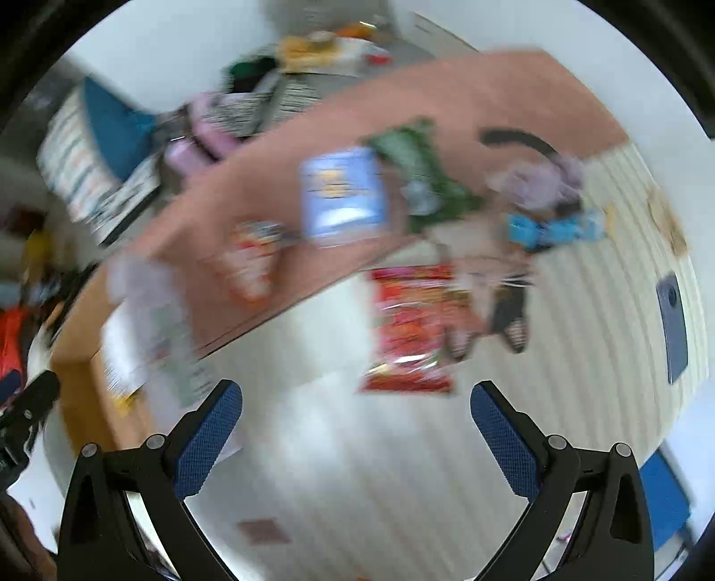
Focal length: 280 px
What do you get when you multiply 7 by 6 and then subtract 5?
Thirty-seven
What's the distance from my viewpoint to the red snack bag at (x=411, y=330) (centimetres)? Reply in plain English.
About 23.0cm from the camera.
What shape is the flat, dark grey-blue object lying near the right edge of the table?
It is a rectangle with rounded corners.
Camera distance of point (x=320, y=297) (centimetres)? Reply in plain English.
It's roughly 27.4cm from the lens.
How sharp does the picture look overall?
Rather blurry and soft
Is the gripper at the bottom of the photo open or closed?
The gripper is open, with a wide gap between its two fingers.
